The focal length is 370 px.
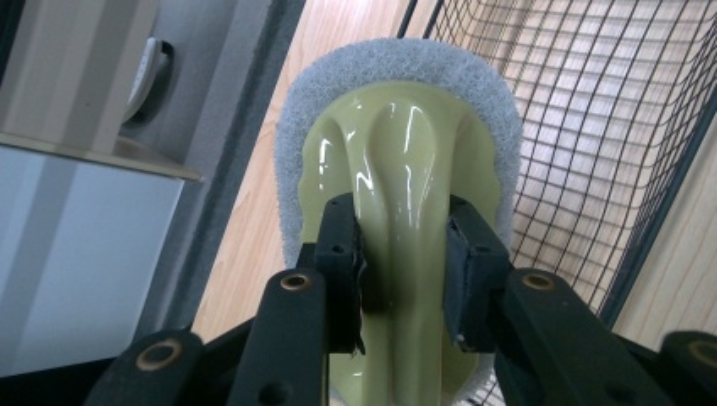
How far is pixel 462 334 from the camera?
82mm

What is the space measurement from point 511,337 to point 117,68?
1.340 m

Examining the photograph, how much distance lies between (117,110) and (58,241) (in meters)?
0.421

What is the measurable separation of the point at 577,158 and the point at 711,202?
0.235ft

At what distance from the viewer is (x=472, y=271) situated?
0.077m

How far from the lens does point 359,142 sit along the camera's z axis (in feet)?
0.296

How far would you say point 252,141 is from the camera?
1276 mm

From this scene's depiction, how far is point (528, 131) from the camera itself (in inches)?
10.26

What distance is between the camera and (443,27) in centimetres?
30.2

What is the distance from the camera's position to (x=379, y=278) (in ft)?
0.291

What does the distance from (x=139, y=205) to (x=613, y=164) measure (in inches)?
52.38

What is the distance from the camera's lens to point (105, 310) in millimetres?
1227

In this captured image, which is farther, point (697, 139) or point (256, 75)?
point (256, 75)

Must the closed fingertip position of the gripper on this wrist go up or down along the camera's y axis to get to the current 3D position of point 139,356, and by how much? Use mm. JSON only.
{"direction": "down", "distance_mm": 17}

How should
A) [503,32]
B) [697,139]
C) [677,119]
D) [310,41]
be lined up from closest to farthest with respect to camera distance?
1. [697,139]
2. [677,119]
3. [503,32]
4. [310,41]

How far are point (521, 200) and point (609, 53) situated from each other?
111 millimetres

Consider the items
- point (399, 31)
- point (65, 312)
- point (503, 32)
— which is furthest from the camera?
point (65, 312)

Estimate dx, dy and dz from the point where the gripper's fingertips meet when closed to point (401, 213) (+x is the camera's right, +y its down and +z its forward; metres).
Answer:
(0.001, -0.005, -0.026)

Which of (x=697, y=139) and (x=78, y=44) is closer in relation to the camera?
(x=697, y=139)

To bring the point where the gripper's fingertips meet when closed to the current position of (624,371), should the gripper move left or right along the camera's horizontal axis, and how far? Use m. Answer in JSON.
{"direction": "right", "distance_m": 0.028}

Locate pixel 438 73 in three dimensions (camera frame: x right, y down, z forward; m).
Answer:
(0.022, -0.036, 0.101)

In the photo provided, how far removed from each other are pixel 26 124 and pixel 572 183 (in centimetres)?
126.5

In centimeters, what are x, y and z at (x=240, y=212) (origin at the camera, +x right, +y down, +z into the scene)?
(-13.0, 1.0, 40.5)

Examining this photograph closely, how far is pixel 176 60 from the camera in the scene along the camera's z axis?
159.7 cm

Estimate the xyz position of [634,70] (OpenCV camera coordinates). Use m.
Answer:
(0.176, -0.085, 0.231)

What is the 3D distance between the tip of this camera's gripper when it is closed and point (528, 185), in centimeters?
18.1

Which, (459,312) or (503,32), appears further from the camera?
(503,32)
